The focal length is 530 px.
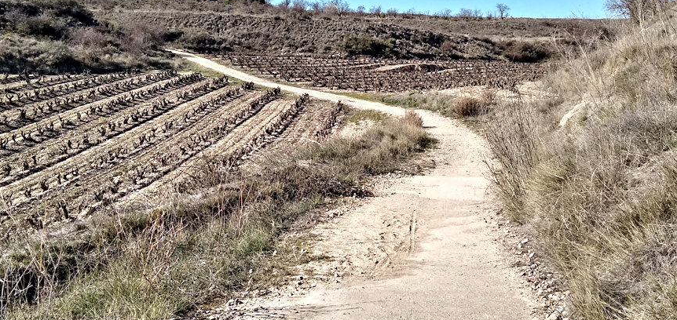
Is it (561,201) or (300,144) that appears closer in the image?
(561,201)

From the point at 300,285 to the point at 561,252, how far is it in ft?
8.04

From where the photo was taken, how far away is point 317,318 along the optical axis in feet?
14.2

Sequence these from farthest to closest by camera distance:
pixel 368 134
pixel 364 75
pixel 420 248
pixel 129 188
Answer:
pixel 364 75
pixel 368 134
pixel 129 188
pixel 420 248

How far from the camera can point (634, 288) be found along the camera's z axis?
3675 mm

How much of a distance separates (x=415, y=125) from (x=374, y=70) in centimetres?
2444

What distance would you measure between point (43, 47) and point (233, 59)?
14.8 m

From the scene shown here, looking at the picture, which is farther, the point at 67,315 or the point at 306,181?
the point at 306,181

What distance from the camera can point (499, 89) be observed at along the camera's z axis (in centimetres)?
2495

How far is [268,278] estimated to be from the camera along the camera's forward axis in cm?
547

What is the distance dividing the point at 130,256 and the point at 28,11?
50.1m

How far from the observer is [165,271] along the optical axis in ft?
16.3

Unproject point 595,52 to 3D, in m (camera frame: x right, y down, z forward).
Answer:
(5.37, -2.26, 11.14)

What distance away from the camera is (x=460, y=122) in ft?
59.7

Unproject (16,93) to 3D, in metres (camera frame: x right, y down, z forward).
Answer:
(-12.81, -2.64, 20.97)

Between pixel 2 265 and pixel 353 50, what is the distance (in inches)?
1911

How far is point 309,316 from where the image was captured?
14.4 ft

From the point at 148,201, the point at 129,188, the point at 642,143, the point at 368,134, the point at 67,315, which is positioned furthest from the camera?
the point at 368,134

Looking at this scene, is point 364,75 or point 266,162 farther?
point 364,75

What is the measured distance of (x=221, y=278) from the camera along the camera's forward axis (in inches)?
206

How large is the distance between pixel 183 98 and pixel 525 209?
20.6m

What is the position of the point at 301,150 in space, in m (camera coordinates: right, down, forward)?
(-0.92, -0.25, 13.40)

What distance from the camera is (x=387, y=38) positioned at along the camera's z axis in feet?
184
